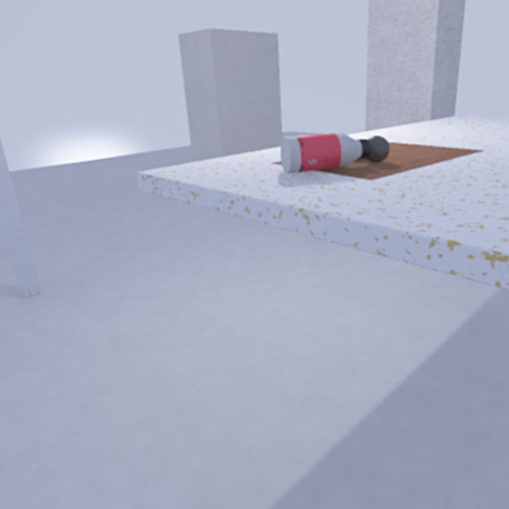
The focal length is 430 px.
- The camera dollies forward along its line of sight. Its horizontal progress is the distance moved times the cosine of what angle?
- 22°
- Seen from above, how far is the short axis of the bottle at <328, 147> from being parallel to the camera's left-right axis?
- 78°
